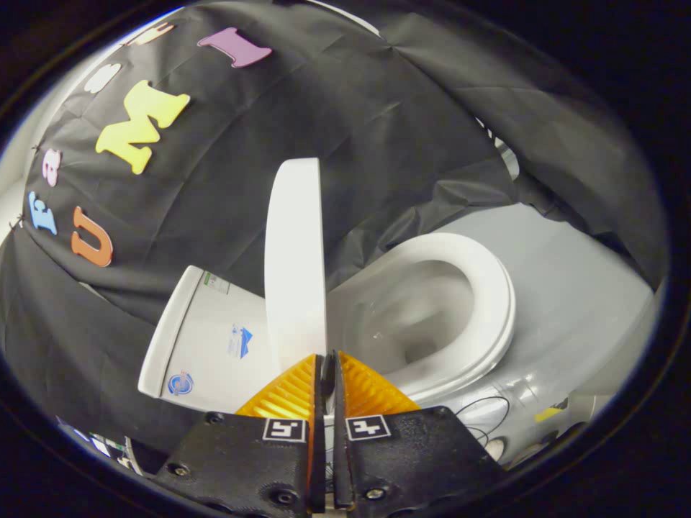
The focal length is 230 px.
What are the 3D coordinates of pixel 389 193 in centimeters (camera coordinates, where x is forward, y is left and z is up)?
(102.9, -21.0, 35.0)

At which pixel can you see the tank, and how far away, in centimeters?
(203, 337), 36.6 centimeters

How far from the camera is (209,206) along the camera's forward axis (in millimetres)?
809

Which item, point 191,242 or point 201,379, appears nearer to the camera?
point 201,379

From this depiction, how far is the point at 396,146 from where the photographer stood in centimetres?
83.3

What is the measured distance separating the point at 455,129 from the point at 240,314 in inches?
39.95

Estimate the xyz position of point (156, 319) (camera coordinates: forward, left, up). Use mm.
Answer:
(940, 1058, -392)

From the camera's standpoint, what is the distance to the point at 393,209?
1091mm

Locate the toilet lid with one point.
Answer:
(295, 259)

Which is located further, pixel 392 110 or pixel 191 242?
pixel 191 242

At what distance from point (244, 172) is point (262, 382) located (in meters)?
0.813

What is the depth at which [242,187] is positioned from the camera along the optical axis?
814 millimetres

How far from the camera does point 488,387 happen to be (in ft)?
1.440

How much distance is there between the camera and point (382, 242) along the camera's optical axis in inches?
47.48

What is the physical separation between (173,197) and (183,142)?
0.269 m

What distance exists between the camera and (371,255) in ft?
4.108

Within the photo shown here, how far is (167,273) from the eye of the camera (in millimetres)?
885

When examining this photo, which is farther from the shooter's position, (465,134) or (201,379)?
(465,134)

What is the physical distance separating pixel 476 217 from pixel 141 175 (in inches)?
54.45
